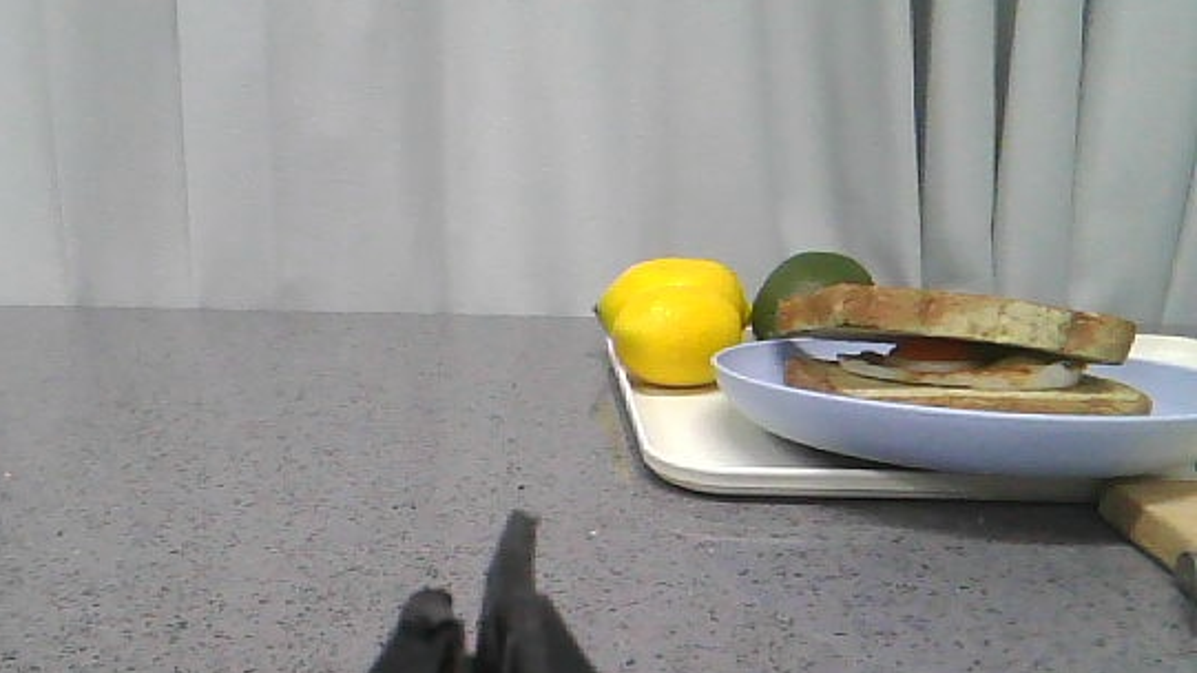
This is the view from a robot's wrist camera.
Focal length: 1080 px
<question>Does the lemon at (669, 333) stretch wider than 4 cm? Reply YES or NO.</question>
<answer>YES.</answer>
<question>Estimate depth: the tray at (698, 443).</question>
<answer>51.5 cm.</answer>
